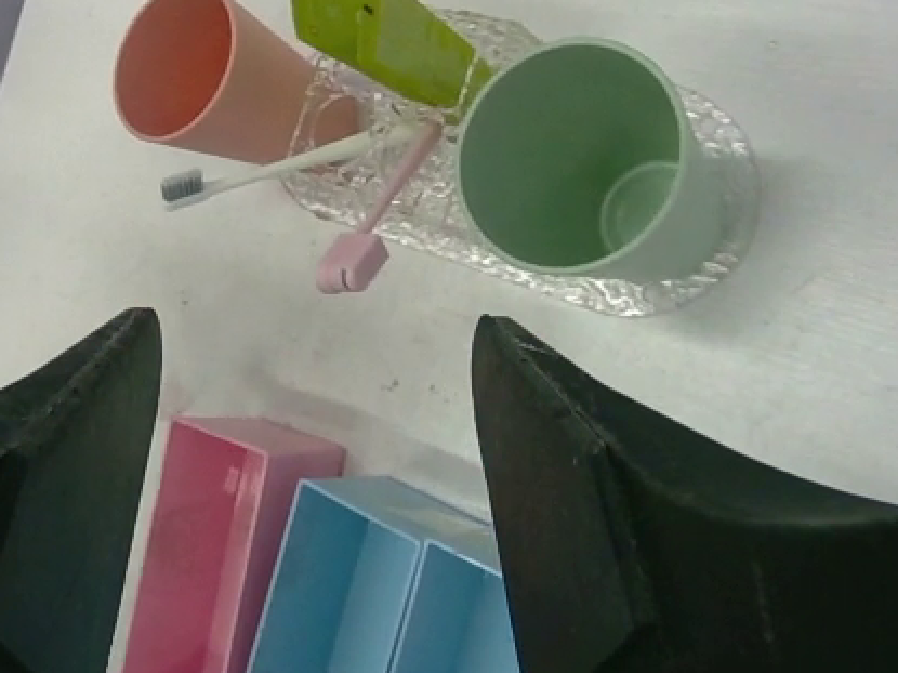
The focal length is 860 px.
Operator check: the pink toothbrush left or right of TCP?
right
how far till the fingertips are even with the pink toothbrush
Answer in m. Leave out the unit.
0.133
